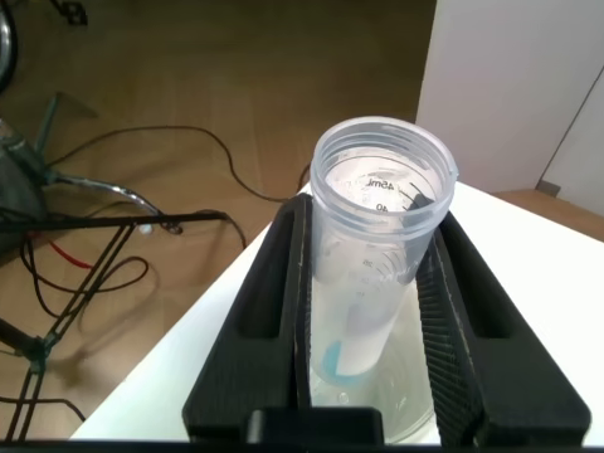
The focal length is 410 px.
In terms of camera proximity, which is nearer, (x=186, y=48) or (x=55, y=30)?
(x=186, y=48)

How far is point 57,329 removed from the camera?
1078mm

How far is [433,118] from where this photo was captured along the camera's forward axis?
0.97m

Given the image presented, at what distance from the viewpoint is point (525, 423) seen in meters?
0.06

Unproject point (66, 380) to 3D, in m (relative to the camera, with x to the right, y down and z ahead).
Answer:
(-0.579, 0.379, 1.021)

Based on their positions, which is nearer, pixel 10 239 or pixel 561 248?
pixel 561 248

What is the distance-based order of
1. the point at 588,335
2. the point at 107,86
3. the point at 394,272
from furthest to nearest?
the point at 107,86, the point at 588,335, the point at 394,272

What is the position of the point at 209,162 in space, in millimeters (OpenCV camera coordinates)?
(-319, -221, 1429)

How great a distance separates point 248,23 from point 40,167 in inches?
46.59

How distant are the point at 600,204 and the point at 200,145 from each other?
127.1 cm

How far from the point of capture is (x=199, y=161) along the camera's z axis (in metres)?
1.43

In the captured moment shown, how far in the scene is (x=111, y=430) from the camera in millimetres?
212

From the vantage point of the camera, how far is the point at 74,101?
1.72 metres

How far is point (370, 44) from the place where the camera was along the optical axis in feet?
5.77

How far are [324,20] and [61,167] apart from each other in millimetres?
1293

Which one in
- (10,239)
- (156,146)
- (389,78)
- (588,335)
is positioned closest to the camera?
(588,335)

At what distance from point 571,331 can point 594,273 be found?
4.3 centimetres

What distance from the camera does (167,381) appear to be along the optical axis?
0.735 ft

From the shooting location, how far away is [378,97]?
1555 millimetres

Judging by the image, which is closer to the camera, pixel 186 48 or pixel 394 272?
pixel 394 272

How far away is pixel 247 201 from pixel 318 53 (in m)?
0.84

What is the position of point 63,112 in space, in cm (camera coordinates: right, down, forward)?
(-96.7, -46.3, 168.5)

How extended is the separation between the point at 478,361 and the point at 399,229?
1.27 inches
